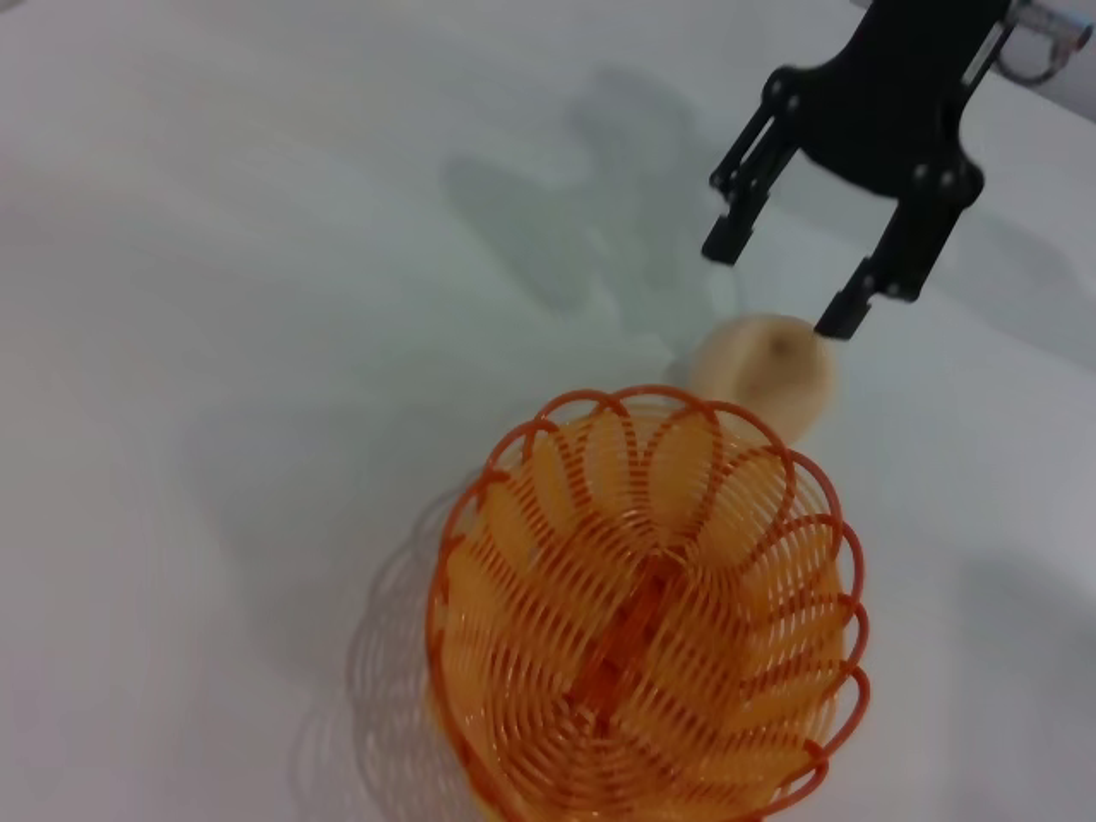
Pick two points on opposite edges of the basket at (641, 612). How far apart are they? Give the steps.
True size ≈ 13.7 cm
Opposite edges: (428, 604), (860, 604)
Apparent size = 860 - 428 = 432 px
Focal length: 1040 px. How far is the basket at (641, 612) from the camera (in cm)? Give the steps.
Distance = focal length · true size / apparent size = 1040 · 13.7 / 432 = 33.0 cm
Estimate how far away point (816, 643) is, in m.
0.331
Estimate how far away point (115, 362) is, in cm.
37.5
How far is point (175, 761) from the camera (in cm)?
29.2
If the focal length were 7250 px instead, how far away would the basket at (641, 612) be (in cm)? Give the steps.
Distance = focal length · true size / apparent size = 7250 · 13.7 / 432 = 229.9 cm
